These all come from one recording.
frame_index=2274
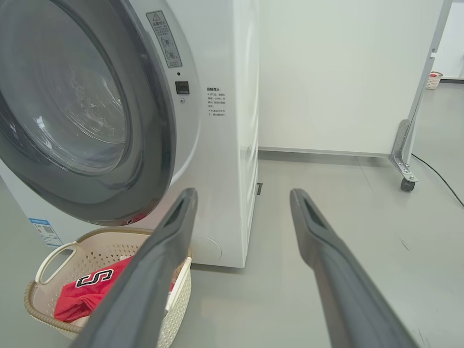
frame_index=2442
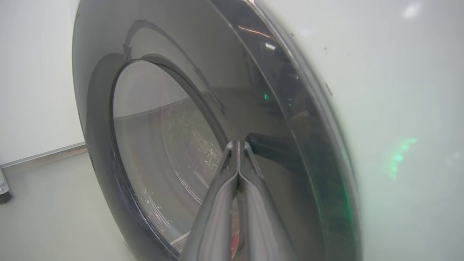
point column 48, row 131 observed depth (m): 0.931
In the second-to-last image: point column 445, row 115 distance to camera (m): 1.695
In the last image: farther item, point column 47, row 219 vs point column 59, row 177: point column 59, row 177
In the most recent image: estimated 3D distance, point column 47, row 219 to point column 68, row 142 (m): 0.560
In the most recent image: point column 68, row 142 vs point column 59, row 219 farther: point column 68, row 142
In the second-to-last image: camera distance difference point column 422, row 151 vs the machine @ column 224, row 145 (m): 0.775
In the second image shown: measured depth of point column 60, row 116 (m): 0.947
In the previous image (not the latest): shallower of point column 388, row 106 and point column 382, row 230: point column 382, row 230
